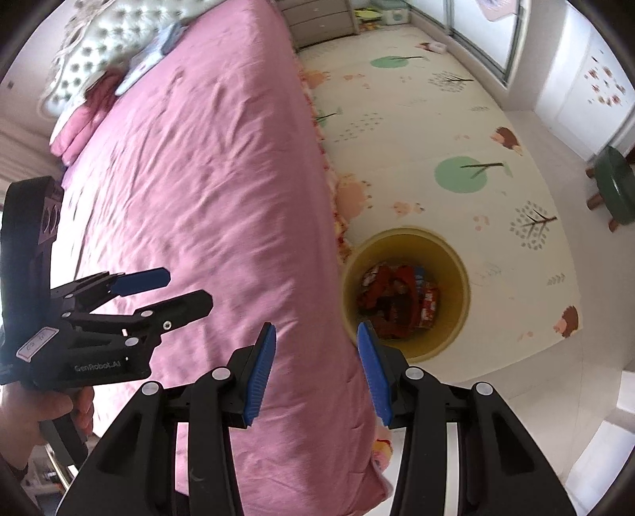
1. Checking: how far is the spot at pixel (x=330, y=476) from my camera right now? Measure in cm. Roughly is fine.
22 centimeters
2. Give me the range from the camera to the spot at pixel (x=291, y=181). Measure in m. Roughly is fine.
0.33 meters
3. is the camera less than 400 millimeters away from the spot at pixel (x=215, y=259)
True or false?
true
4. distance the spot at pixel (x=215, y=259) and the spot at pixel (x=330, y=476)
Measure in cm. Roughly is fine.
33 centimeters
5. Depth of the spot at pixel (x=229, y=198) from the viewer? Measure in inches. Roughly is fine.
13 inches
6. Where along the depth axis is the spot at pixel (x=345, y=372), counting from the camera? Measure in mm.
340 millimeters
